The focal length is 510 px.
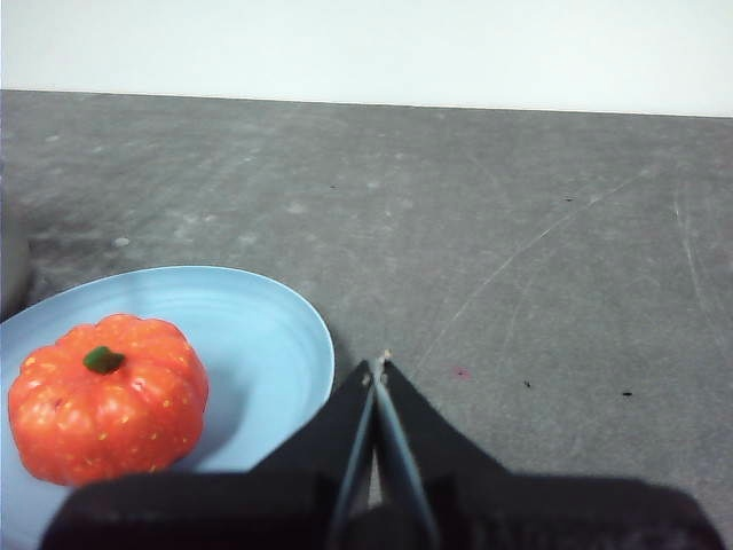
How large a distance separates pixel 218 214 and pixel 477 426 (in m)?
0.299

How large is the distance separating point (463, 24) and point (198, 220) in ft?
1.459

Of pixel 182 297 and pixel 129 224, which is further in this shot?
pixel 129 224

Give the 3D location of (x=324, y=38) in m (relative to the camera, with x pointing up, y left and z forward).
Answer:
(0.320, 0.069, 0.705)

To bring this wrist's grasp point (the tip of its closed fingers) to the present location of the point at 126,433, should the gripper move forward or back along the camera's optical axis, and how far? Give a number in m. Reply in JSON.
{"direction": "forward", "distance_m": 0.072}

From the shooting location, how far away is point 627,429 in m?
0.263

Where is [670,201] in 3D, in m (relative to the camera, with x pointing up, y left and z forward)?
(0.066, -0.269, 0.474)

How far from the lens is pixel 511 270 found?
1.248ft

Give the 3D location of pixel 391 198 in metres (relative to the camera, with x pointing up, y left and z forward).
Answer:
(0.070, -0.014, 0.484)

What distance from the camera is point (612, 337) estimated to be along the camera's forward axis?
32.0 cm

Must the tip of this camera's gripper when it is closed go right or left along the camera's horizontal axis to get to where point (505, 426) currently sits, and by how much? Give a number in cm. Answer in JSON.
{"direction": "right", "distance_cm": 6.7}

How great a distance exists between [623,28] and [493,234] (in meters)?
0.410

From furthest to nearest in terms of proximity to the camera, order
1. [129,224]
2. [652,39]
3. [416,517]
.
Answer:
[652,39], [129,224], [416,517]

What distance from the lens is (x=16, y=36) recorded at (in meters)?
0.760

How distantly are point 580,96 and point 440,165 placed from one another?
28.5 centimetres

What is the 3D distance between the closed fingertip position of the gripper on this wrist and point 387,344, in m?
0.184

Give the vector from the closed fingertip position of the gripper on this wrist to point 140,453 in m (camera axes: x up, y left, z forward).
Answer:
(-0.047, 0.095, 0.077)

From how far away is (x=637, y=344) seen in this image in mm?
315

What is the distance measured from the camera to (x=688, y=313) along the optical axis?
338 mm

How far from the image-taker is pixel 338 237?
0.423 m

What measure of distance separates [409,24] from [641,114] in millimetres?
330

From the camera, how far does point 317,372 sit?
28.0cm

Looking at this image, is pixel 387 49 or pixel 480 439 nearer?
pixel 480 439

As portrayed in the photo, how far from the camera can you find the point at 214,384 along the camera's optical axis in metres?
0.288

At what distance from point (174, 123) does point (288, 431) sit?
0.534 metres

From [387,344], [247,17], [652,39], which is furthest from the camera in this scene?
[247,17]

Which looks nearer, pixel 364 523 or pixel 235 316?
pixel 364 523
